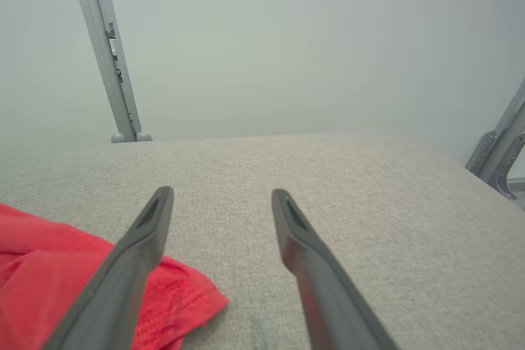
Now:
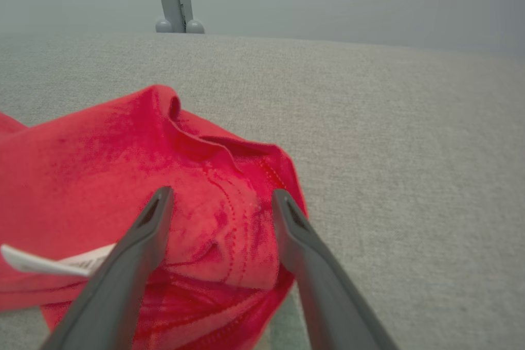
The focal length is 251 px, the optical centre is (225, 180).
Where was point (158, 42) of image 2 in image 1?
[113, 150]
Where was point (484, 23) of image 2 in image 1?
[351, 110]
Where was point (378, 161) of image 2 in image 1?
[260, 202]
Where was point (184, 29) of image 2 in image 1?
[135, 139]
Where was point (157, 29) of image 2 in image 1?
[112, 141]
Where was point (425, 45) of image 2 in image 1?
[317, 129]
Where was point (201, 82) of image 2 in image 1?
[145, 171]
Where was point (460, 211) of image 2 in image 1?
[311, 221]
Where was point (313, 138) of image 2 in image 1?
[219, 195]
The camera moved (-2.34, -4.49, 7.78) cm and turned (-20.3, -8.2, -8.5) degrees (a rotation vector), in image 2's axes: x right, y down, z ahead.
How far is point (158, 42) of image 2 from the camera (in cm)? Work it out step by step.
Match in image 1: (113, 150)
Lens distortion: small
Without the rotation = (113, 150) rotated by (20.3, 8.2, 8.5) degrees = (156, 40)
Disparity in x = 156 − 158 = -2 px, too small to triangulate
Estimated depth ≈ 25.7 cm
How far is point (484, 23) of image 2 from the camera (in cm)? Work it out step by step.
Match in image 1: (351, 110)
Lens distortion: too large to triangulate
Estimated depth ≈ 42.9 cm
